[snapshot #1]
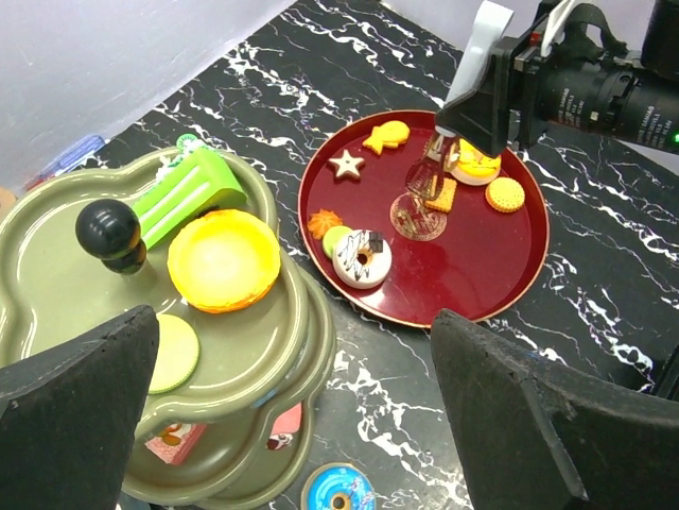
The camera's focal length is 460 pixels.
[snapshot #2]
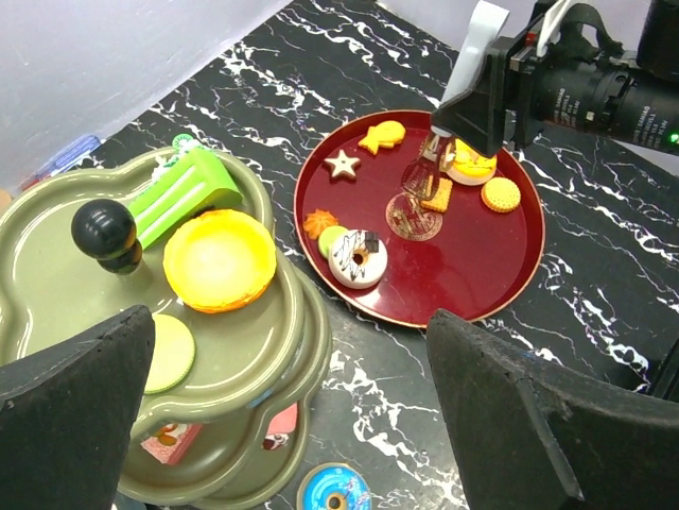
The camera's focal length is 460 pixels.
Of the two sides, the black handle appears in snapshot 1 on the left.
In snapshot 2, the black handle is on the left.
